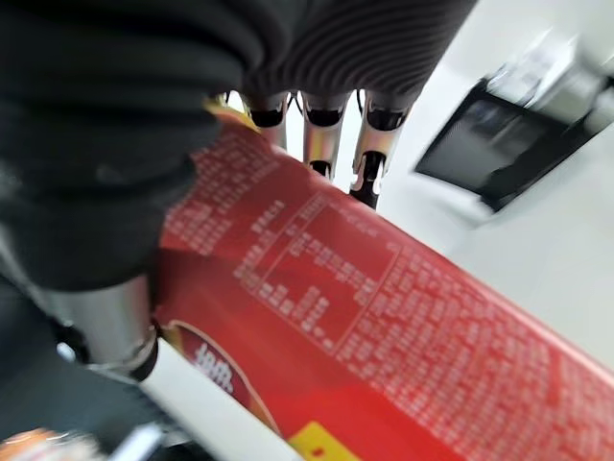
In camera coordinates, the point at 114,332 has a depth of 7.4cm.
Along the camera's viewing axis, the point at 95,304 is 6.7cm out.
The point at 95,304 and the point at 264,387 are 4.4cm apart.
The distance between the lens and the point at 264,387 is 7.7cm.
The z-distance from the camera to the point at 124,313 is 7.3cm.
